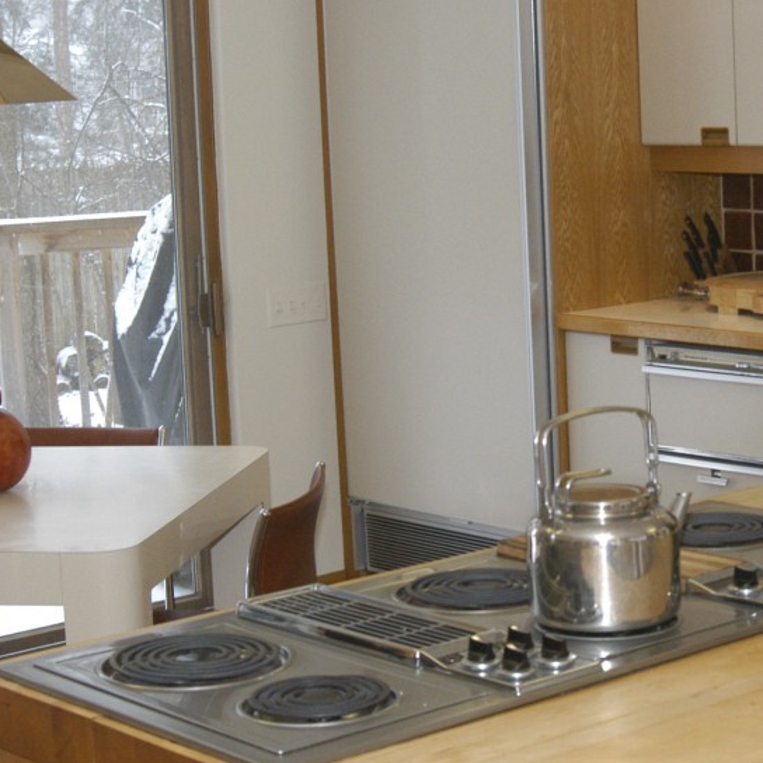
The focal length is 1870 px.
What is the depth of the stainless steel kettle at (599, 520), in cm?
230.1
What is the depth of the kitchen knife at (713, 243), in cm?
572.3
